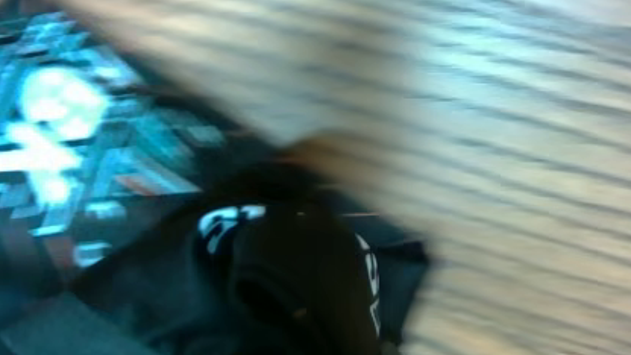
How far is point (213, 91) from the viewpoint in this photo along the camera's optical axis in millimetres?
149

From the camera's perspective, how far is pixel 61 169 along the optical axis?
0.501 feet

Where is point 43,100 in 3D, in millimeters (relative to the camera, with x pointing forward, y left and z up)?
(151, 80, 23)

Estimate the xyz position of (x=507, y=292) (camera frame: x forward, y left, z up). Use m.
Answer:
(0.152, -0.062, -0.037)

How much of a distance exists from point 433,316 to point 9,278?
135 millimetres

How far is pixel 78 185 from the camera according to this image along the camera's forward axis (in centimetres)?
15.2

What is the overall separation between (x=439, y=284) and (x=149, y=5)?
0.397ft

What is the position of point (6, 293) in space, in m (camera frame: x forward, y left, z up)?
(0.161, 0.097, -0.037)

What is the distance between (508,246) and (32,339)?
154mm

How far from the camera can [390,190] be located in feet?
0.491

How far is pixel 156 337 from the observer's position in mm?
155

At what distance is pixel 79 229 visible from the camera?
15.5 cm

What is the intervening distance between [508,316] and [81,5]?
161 millimetres

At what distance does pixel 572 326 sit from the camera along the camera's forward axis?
0.153m

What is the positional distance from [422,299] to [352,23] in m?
0.088

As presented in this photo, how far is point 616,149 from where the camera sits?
0.141 metres

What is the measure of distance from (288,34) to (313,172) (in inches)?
1.62

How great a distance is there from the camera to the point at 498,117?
0.143m
